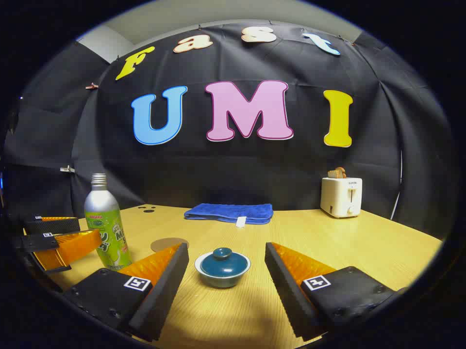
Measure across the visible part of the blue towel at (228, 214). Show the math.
Actual span ≈ 35.3 cm
Endpoints: (184, 214), (272, 214)
Apparent span = 272 - 184 = 88 px
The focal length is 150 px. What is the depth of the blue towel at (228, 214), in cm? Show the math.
Depth = focal length × actual span / apparent span = 150 × 35.3 / 88 = 60.2 cm
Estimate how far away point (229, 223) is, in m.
0.533
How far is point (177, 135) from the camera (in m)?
0.673
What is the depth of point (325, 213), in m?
0.555
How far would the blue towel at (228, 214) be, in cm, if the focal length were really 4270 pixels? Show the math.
Depth = focal length × actual span / apparent span = 4270 × 35.3 / 88 = 1712.9 cm
